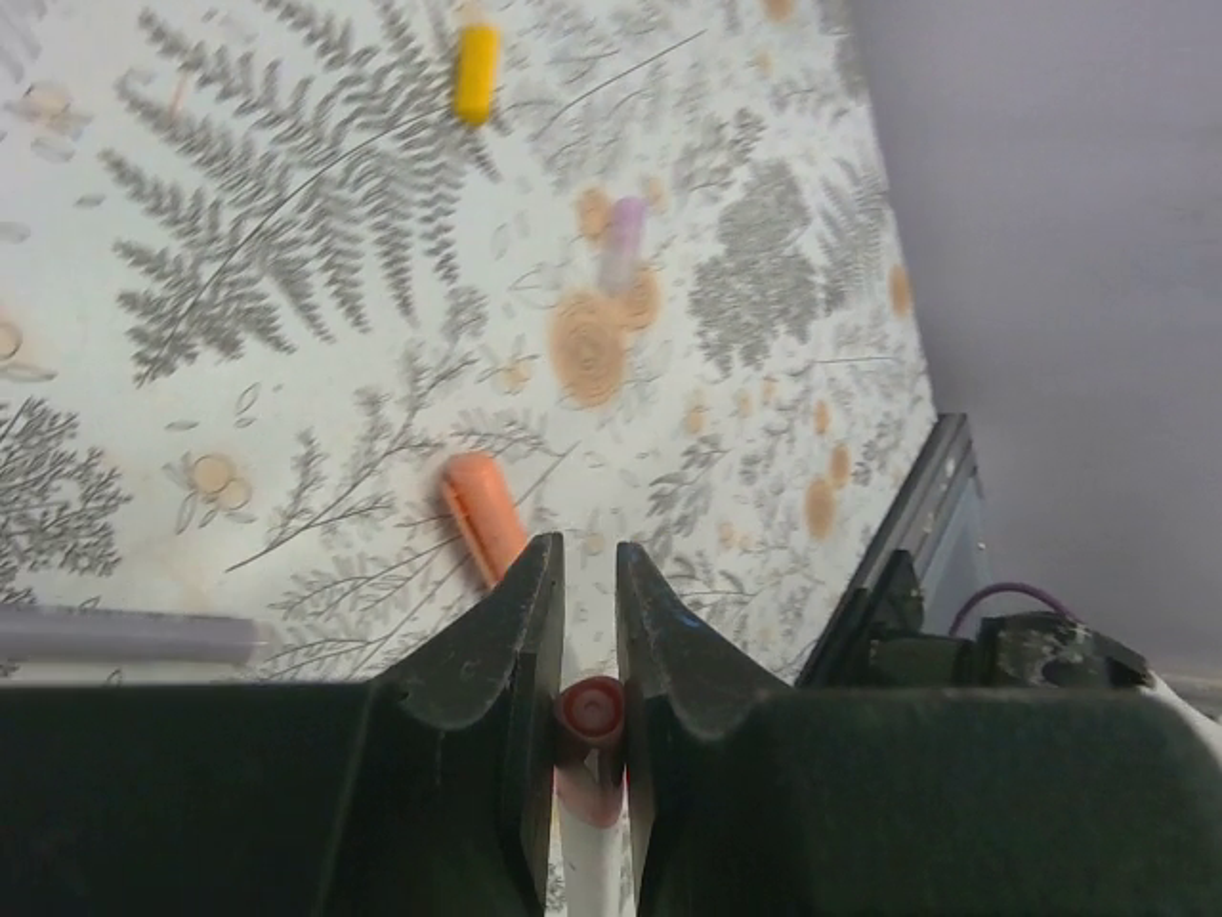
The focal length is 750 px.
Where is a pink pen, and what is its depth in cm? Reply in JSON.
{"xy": [621, 256], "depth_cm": 31.6}
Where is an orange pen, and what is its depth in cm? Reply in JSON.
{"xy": [472, 482], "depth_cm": 23.2}
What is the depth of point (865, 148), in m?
0.528
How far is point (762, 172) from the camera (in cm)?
41.2
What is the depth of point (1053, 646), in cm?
40.9
